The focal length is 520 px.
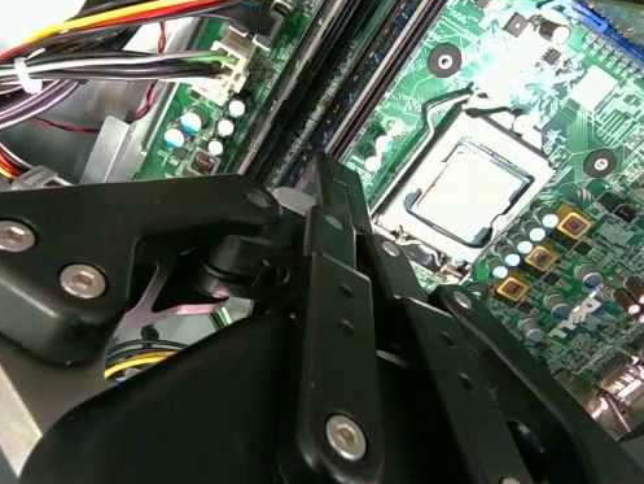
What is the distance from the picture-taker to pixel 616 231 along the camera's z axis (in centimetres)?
22.1

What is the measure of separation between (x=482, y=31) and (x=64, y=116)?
174 mm

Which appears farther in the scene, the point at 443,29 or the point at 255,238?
the point at 443,29

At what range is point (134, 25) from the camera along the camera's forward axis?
0.437 feet

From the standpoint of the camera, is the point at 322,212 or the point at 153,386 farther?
the point at 322,212

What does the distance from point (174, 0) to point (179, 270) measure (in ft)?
0.239

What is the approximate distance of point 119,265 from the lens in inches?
3.07

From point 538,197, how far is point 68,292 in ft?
0.630

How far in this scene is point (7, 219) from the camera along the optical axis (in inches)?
2.91

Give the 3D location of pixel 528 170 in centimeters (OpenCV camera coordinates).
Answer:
(7.9, -2.8, 20.2)

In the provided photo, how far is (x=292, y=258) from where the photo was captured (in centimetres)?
11.6

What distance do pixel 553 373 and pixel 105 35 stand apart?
247 mm

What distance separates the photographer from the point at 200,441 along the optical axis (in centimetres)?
6.3

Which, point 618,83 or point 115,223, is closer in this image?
point 115,223

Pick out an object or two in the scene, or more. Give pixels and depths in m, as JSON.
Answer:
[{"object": "socket", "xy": [465, 192], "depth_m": 0.207}]

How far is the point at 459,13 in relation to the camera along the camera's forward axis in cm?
17.7

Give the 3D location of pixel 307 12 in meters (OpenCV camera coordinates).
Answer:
(-0.005, -0.081, 0.177)

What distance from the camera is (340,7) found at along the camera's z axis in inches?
6.66
